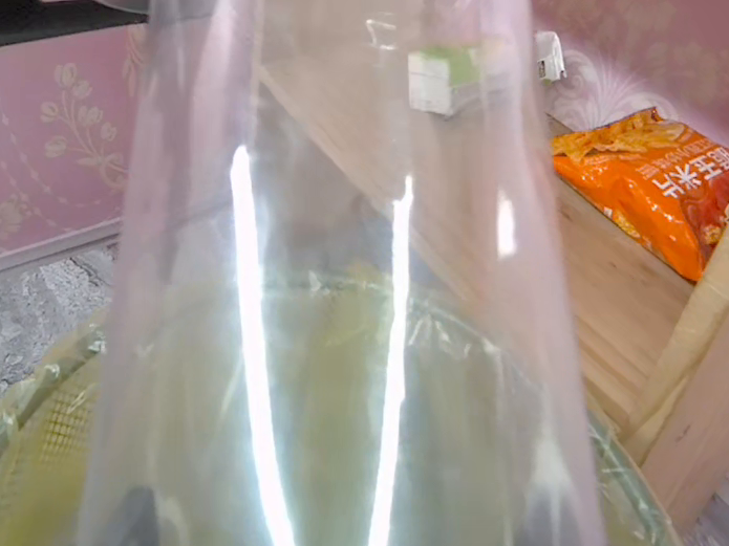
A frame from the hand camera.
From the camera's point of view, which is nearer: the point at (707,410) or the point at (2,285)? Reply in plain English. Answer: Out of the point at (707,410) and the point at (2,285), closest to the camera is the point at (707,410).
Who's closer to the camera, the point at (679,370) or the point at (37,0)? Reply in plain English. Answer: Comparing the point at (679,370) and the point at (37,0), the smaller distance from the camera belongs to the point at (37,0).
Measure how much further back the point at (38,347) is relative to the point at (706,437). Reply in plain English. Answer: The extra depth of the point at (38,347) over the point at (706,437) is 17.6 cm.
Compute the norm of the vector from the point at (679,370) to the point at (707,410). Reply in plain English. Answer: A straight line from the point at (679,370) to the point at (707,410) would be 7.8 cm long.
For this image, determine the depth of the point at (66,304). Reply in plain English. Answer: From the lens, the point at (66,304) is about 63.4 cm away.
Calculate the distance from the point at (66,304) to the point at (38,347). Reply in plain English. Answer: The distance from the point at (66,304) to the point at (38,347) is 4.8 cm.
